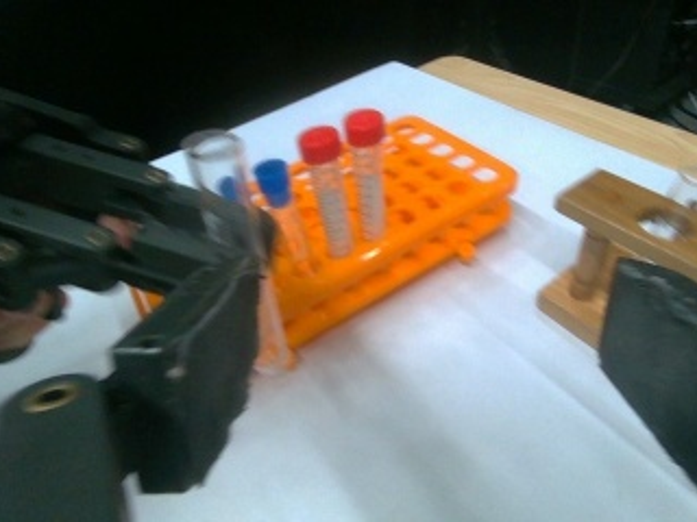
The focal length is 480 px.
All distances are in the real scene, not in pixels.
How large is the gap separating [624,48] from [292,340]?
148.8 cm

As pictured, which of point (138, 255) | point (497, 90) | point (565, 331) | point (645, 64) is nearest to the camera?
point (138, 255)

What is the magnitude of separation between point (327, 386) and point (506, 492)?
0.107 meters

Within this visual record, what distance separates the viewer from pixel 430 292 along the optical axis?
0.306 meters

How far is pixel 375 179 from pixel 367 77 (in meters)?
0.363

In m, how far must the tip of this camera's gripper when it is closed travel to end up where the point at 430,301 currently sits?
0.194

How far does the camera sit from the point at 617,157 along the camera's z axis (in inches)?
14.89

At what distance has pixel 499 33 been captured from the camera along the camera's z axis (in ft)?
4.787

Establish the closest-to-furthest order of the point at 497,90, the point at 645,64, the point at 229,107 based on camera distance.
the point at 497,90 → the point at 229,107 → the point at 645,64

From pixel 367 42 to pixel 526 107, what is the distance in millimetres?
972

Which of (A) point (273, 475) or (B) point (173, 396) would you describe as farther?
(A) point (273, 475)

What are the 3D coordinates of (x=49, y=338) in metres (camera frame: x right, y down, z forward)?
(-0.201, 0.052, 0.332)

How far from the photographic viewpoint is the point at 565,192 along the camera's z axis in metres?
0.224

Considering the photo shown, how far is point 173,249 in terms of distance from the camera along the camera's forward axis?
0.145m

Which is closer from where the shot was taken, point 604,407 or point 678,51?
point 604,407

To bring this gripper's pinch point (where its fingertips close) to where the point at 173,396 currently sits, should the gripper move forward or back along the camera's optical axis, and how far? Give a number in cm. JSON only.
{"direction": "back", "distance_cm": 4.9}

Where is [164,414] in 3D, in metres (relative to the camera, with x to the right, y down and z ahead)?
(-0.024, 0.020, 0.063)

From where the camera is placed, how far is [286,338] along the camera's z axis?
272 mm

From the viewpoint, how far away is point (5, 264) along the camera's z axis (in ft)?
0.429

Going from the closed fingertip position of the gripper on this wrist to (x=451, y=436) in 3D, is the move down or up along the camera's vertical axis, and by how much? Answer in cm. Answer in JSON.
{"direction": "down", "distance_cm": 8.2}

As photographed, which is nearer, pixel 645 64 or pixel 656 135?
pixel 656 135

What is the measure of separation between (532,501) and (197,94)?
101.5 cm

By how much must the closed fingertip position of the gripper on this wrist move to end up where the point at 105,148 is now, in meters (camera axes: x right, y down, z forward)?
(-0.106, -0.048, 0.069)

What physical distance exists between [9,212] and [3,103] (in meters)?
0.059

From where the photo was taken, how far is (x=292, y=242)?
0.828 feet

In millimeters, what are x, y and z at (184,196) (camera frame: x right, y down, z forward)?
(-58, -23, 174)

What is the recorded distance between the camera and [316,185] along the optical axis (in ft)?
0.789
